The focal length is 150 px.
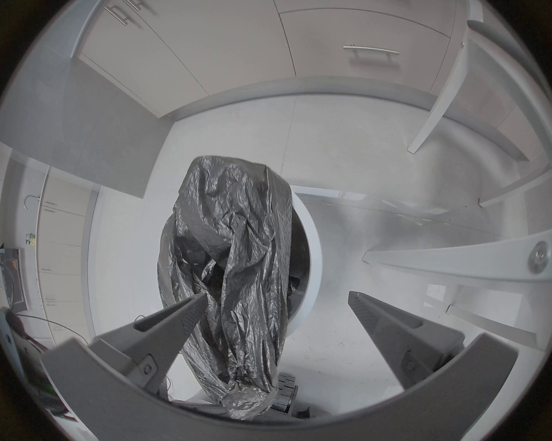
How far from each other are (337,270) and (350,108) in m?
0.54

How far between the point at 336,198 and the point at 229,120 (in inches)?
22.14

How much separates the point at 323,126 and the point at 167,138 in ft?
2.86

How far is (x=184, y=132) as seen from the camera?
655mm

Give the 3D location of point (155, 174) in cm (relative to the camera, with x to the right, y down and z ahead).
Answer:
(-65.2, -24.4, 64.9)

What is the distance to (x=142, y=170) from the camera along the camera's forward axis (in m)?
0.61

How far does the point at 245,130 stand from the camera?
524mm

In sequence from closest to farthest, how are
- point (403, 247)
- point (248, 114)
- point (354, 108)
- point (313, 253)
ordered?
point (313, 253)
point (403, 247)
point (354, 108)
point (248, 114)

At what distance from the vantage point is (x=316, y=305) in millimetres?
341

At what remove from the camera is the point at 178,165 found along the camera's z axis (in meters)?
0.60

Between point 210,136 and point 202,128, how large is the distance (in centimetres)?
11.5

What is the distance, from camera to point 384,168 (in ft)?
1.17

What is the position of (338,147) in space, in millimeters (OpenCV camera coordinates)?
(193, -222, 407)

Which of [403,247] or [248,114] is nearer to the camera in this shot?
[403,247]

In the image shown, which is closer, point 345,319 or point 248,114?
point 345,319

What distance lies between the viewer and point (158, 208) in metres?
0.58

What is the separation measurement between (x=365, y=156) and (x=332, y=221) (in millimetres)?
223

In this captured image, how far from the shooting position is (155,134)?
24.84 inches

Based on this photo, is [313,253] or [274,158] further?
[274,158]

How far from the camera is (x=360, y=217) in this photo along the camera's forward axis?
357 mm

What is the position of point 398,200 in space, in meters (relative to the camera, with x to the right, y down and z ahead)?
(0.333, -0.054, 0.331)

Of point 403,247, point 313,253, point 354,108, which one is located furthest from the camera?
point 354,108

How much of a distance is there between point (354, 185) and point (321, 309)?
0.34m
